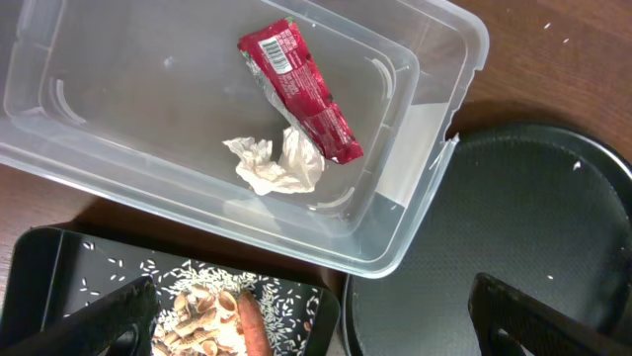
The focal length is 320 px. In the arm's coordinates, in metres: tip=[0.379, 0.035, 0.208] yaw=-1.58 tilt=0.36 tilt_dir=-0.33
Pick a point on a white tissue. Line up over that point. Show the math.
White tissue: at (288, 177)
Spot straight below the gripper: (290, 193)
Gap right in the image ≈ -0.001 m
Gap up in the image ≈ 0.014 m
Image right, in the arm's axes = (cos(yaw), sin(yaw)) = (cos(-1.58), sin(-1.58)) = (-0.009, -1.000)
Image up, in the arm's axes = (-sin(yaw), cos(yaw)) = (1.000, -0.009)
Move = gap right × image right + gap up × image up = -0.001 × (-0.009, -1.000) + 0.014 × (1.000, -0.009) = (0.014, 0.001) m
Target = tip + move = (0.379, 0.035) + (0.014, 0.001) = (0.393, 0.036) m
Length of the move = √(0.014² + 0.001²) = 0.014 m
Lined up before moving (within 0.02 m)? 0.014 < 0.02, so yes
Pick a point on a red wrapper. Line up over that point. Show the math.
Red wrapper: at (275, 50)
Spot straight below the gripper: (290, 193)
Gap right in the image ≈ -0.012 m
Gap up in the image ≈ 0.121 m
Image right, in the arm's axes = (cos(yaw), sin(yaw)) = (cos(-1.58), sin(-1.58)) = (-0.009, -1.000)
Image up, in the arm's axes = (-sin(yaw), cos(yaw)) = (1.000, -0.009)
Move = gap right × image right + gap up × image up = -0.012 × (-0.009, -1.000) + 0.121 × (1.000, -0.009) = (0.121, 0.011) m
Target = tip + move = (0.379, 0.035) + (0.121, 0.011) = (0.500, 0.046) m
Length of the move = √(0.121² + 0.011²) = 0.121 m
Lined up before moving (within 0.02 m)? 0.121 ≥ 0.02, so no
